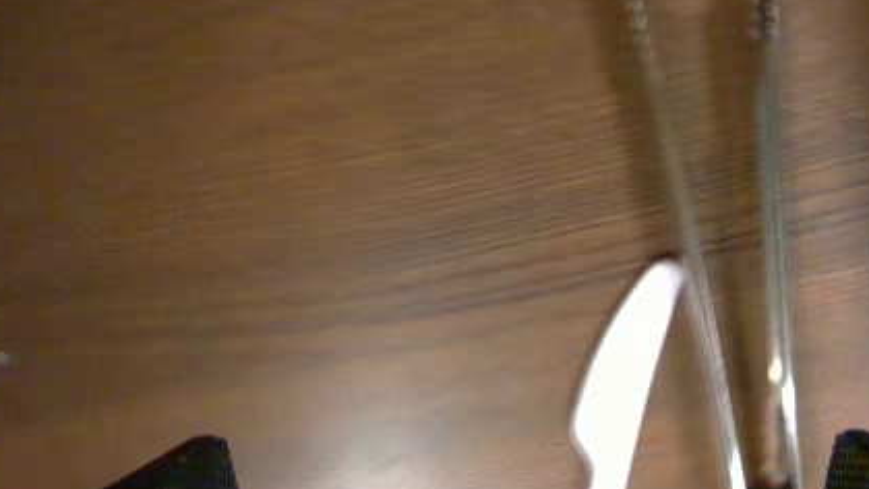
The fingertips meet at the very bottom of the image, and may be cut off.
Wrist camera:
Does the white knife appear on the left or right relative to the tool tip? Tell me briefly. Right.
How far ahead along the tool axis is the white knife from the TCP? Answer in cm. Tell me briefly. About 12.3 cm along the axis.
